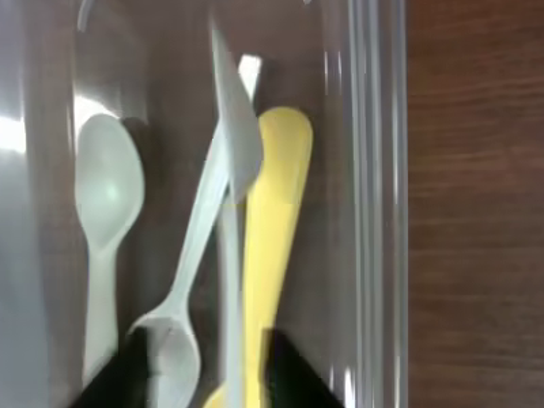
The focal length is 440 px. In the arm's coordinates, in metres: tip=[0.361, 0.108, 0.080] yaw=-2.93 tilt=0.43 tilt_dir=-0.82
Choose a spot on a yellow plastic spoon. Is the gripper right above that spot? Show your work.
Yellow plastic spoon: at (276, 216)
Where the gripper would land: (255, 264)
Error right in the image ≈ 0.008 m
Error up in the image ≈ 0.019 m
Image right, in the arm's axes = (cos(yaw), sin(yaw)) = (cos(-2.93), sin(-2.93)) = (-0.978, -0.210)
Image up, in the arm's axes = (-sin(yaw), cos(yaw)) = (0.210, -0.978)
Move = error right × image right + error up × image up = 0.008 × (-0.978, -0.210) + 0.019 × (0.210, -0.978) = (-0.004, -0.020) m
New position = tip + move = (0.361, 0.108) + (-0.004, -0.020) = (0.357, 0.088) m
Distance to move = √((-0.004)² + (-0.020)²) = 0.02040 m
Lined up (within 0.02 m)? 0.02040 ≥ 0.02, so no
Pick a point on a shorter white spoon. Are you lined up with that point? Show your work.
Shorter white spoon: at (106, 188)
Where the gripper would land: (255, 264)
Error right in the image ≈ -0.063 m
Error up in the image ≈ 0.028 m
Image right, in the arm's axes = (cos(yaw), sin(yaw)) = (cos(-2.93), sin(-2.93)) = (-0.978, -0.210)
Image up, in the arm's axes = (-sin(yaw), cos(yaw)) = (0.210, -0.978)
Move = error right × image right + error up × image up = -0.063 × (-0.978, -0.210) + 0.028 × (0.210, -0.978) = (0.067, -0.014) m
New position = tip + move = (0.361, 0.108) + (0.067, -0.014) = (0.428, 0.094) m
Distance to move = √(0.067² + (-0.014)²) = 0.068 m
Lined up (within 0.02 m)? 0.068 ≥ 0.02, so no
